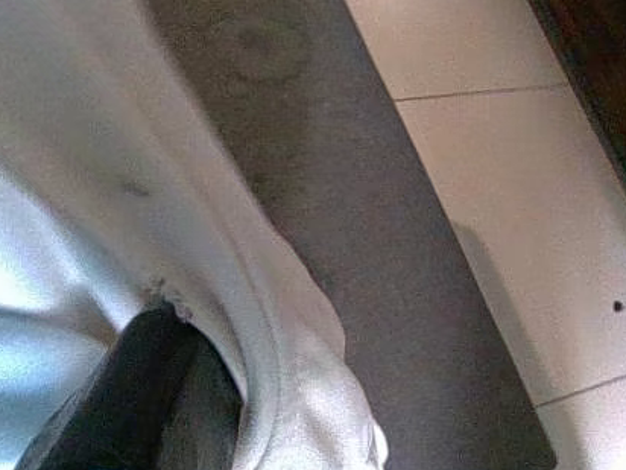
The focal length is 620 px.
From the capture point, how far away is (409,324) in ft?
1.641

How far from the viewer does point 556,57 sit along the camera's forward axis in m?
1.103

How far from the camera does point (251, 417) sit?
0.277 ft

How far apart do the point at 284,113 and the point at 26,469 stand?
1.685 feet

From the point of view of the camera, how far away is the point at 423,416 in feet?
1.538

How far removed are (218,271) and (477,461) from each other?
442 mm

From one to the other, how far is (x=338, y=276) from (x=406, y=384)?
0.103 m

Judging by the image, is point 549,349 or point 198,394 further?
point 549,349

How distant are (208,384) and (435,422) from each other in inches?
16.85

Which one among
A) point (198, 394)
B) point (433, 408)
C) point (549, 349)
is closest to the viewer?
point (198, 394)

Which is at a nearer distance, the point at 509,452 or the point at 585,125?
the point at 509,452

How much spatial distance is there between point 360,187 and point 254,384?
47.0 centimetres

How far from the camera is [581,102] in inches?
41.51

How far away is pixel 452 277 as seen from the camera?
0.531 metres

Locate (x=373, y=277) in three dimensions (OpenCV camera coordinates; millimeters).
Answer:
(51, 36, 511)

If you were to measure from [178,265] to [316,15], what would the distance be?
1.904 feet

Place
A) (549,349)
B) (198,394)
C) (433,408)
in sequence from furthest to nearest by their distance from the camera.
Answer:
(549,349)
(433,408)
(198,394)

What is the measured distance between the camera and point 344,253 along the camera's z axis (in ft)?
1.685

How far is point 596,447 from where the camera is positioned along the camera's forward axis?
836mm

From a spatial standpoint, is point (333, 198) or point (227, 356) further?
point (333, 198)

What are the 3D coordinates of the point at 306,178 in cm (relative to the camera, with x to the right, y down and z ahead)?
(-0.5, -4.8, 53.6)

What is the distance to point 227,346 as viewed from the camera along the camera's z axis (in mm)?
80

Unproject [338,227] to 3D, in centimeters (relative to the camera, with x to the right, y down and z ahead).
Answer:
(2.3, -0.6, 52.3)
